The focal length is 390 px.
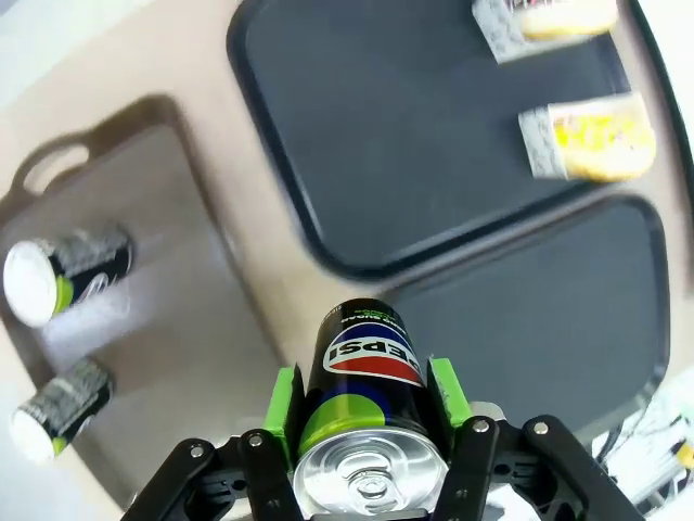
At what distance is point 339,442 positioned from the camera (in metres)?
0.104

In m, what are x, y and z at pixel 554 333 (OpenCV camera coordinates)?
(0.203, 0.066, 0.345)

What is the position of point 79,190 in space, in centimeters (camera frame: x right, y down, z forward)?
(-24.1, -6.8, 29.3)

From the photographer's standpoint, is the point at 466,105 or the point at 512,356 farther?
the point at 512,356

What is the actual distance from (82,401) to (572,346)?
0.468 m

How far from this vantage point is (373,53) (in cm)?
28.2

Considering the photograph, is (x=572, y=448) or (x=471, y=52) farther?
(x=471, y=52)

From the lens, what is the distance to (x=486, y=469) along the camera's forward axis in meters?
0.085

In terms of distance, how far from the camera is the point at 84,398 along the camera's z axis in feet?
0.911

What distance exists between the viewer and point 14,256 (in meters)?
0.188

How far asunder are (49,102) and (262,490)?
1.271 ft

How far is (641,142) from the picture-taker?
22.0 centimetres

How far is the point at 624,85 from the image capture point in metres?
0.288

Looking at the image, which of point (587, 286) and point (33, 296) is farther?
point (587, 286)

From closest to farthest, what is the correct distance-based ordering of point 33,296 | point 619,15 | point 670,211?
1. point 33,296
2. point 619,15
3. point 670,211

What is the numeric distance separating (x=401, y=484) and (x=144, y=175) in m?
0.301

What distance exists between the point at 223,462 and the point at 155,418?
30.6cm

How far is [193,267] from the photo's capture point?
31.3 centimetres

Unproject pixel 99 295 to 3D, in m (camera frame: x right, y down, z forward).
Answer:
(-0.231, 0.028, 0.315)

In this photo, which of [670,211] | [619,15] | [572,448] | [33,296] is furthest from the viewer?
[670,211]

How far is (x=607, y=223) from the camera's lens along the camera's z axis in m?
0.322

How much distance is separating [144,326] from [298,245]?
16.2 cm

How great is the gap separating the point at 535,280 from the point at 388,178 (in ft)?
0.536
